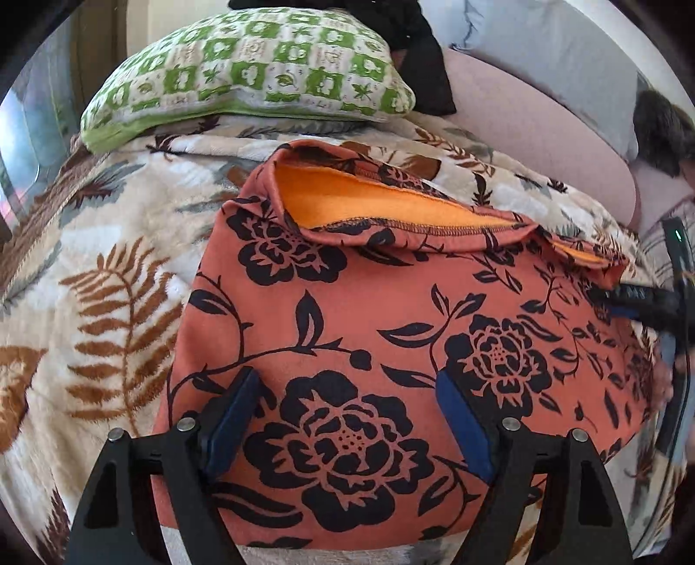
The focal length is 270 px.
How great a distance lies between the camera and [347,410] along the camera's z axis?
0.367 ft

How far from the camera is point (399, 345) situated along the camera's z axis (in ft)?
0.447

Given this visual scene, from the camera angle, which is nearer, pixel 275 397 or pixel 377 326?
pixel 275 397

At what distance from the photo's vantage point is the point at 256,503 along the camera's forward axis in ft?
0.257

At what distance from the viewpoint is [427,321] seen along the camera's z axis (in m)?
0.150

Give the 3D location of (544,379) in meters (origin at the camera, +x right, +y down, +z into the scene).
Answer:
(0.130, 0.053, 0.134)

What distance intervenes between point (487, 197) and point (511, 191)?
0.168 ft

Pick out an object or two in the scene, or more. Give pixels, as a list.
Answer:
- leaf-patterned blanket (109,283)
- green pillow (243,70)

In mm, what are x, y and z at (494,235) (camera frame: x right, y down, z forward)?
(127, -55, 199)

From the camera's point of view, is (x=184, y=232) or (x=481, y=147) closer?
(x=184, y=232)

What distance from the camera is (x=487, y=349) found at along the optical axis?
143 millimetres

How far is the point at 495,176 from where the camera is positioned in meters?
0.341

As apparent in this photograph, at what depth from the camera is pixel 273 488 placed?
3.32 inches

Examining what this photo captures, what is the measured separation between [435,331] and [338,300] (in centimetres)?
5.8

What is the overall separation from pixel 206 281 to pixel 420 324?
11.9 cm

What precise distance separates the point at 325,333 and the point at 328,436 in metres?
0.051

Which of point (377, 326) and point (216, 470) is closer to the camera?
point (216, 470)

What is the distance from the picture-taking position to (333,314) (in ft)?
0.458
